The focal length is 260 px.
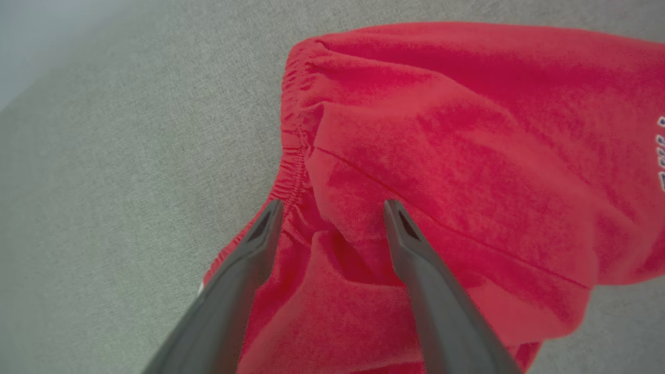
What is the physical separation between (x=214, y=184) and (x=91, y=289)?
6.02 inches

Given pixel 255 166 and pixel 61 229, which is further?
pixel 61 229

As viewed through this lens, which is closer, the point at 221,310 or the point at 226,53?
the point at 221,310

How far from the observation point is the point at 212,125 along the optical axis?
184mm

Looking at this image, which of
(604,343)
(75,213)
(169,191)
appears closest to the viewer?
(604,343)

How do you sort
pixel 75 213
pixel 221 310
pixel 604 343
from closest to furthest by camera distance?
pixel 221 310
pixel 604 343
pixel 75 213

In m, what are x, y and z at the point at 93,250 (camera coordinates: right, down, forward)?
(-0.200, 0.059, 0.206)

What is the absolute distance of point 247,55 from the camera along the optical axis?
0.18 meters

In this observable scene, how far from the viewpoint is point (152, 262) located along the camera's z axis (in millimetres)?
189

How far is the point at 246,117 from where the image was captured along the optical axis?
0.18 m

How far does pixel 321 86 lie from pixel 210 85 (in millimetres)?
99

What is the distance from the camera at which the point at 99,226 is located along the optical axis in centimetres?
20.5

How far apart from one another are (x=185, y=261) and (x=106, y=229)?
0.08 meters

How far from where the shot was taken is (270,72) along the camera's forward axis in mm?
177

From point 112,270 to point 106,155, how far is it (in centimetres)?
9.5

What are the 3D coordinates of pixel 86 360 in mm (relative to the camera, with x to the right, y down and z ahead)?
(-218, 161, 211)

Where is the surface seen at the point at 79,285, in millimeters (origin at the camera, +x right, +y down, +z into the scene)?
(-220, 92, 211)

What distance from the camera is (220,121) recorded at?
0.599 feet

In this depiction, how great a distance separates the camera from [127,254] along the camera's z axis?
0.640ft

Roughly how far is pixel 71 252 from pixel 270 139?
21.4 centimetres

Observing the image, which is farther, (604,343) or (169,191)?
(169,191)

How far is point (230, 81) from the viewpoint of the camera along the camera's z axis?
184 mm

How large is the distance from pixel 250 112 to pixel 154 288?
0.15 metres
